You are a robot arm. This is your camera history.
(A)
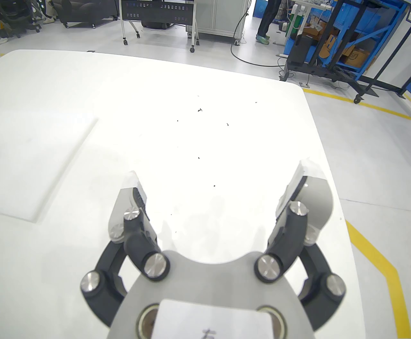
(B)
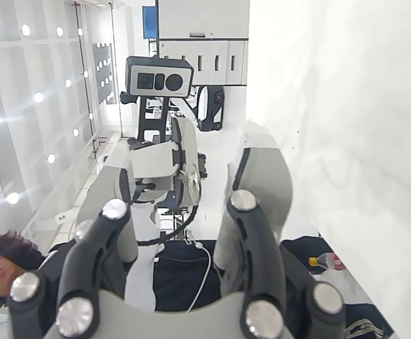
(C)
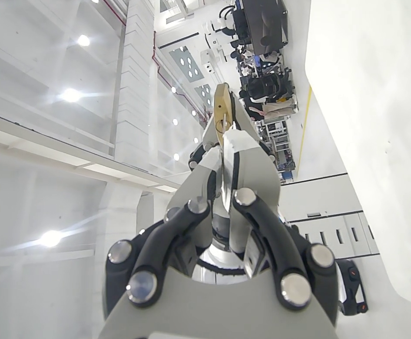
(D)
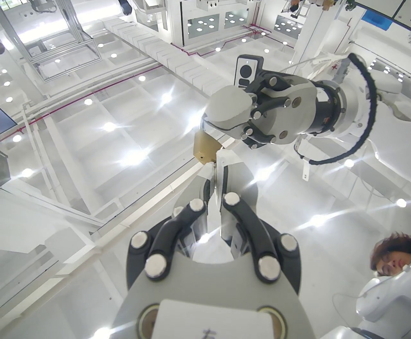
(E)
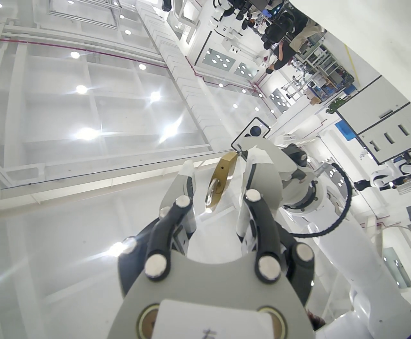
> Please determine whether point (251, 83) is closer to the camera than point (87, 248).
no
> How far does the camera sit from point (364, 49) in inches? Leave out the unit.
11.9
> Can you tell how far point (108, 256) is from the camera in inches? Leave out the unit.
82.4
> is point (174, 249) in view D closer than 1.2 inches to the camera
no
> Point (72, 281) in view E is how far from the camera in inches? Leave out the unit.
70.9
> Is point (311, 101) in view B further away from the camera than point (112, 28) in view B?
no
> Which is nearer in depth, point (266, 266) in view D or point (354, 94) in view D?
point (266, 266) in view D
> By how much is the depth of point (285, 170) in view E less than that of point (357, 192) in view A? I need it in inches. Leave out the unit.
32.5
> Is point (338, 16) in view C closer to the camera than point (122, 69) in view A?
yes
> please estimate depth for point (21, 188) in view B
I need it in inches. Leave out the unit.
160.5
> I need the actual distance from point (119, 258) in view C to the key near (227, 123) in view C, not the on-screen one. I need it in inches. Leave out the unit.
5.1
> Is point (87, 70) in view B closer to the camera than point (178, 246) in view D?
no
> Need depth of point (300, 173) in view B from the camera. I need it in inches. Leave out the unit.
13.0
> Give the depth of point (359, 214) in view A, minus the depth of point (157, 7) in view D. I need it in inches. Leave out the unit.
-106.3
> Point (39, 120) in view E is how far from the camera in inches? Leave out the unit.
91.1
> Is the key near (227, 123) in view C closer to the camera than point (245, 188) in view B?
no
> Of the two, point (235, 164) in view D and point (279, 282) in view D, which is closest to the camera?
point (279, 282) in view D
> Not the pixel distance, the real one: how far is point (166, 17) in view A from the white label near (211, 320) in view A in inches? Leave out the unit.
113.0
